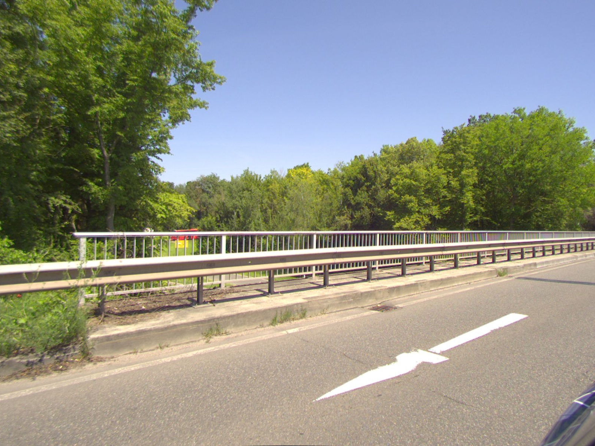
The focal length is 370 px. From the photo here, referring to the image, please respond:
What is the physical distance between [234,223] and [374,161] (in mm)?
31038

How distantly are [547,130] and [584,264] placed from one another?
28599 millimetres

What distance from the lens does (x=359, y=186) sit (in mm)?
45887

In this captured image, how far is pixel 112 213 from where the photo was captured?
13337mm

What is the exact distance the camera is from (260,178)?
7491 cm

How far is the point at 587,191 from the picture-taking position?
1472 inches

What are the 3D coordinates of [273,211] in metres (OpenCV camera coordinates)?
(-4.24, -2.03, 65.51)

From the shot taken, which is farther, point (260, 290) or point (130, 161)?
point (260, 290)

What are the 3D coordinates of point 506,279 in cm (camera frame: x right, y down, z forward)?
(564, 147, 1011)

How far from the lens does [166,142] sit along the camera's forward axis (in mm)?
15403

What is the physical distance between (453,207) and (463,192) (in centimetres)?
209

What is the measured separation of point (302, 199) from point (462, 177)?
63.5ft

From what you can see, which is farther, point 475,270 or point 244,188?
point 244,188

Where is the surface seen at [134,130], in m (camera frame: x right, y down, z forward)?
(-6.06, -3.30, 13.56)

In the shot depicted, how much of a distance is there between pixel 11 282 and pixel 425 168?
38456 millimetres

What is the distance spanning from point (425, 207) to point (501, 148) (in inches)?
602

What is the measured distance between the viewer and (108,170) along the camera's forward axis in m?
12.7

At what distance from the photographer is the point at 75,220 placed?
20.2m

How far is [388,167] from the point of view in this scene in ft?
140

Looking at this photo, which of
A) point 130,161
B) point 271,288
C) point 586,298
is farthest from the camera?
point 271,288

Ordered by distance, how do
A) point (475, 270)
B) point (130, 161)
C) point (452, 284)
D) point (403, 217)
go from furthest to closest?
point (403, 217)
point (130, 161)
point (475, 270)
point (452, 284)

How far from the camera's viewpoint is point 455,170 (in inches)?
1573
